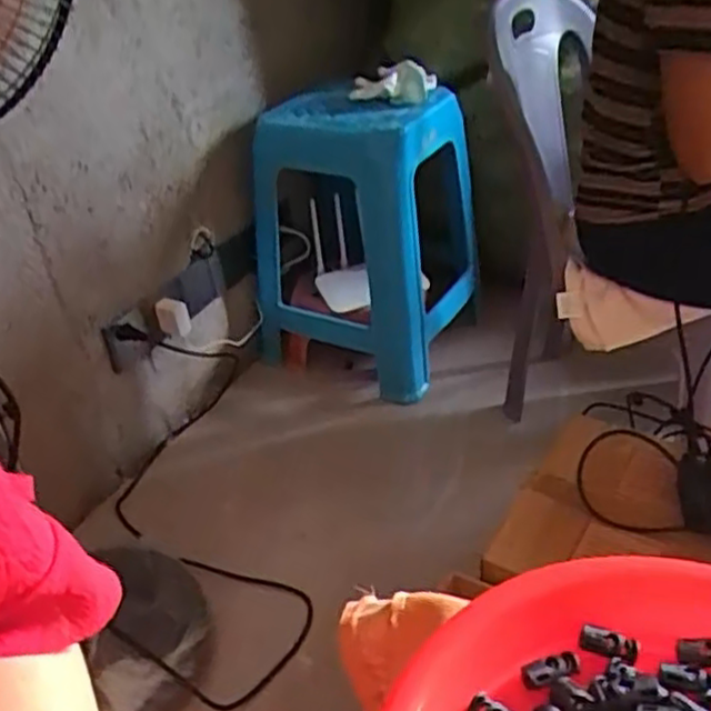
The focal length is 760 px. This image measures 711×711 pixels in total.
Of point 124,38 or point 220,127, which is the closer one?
point 124,38

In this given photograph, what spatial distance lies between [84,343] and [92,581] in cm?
85.8

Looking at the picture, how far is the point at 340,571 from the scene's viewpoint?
1.337m

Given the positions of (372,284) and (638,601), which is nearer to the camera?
(638,601)

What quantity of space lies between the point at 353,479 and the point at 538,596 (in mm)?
948

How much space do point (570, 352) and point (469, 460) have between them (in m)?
0.315

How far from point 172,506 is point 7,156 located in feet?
2.239

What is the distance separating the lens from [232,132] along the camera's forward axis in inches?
47.83

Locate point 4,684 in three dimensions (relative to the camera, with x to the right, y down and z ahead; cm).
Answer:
(-13.7, 12.9, 29.8)

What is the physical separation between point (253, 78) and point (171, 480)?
2.301 ft

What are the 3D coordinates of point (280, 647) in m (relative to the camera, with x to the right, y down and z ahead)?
(-0.106, 0.412, 1.073)

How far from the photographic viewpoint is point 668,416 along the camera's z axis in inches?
42.63

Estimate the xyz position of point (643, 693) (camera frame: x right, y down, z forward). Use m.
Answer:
(0.127, 0.149, 0.336)

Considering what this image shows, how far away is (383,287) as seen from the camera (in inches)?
50.69

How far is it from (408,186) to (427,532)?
578mm

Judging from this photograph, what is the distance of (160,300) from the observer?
47.49 inches

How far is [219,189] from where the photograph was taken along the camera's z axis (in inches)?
49.34

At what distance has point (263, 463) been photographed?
133.8 centimetres

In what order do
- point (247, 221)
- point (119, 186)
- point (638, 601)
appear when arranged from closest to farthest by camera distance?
1. point (638, 601)
2. point (119, 186)
3. point (247, 221)

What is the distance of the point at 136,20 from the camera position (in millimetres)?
1039

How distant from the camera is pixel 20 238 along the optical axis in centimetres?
97.1

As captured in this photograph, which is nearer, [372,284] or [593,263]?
[593,263]

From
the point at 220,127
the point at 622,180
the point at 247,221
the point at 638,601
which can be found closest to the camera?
the point at 638,601
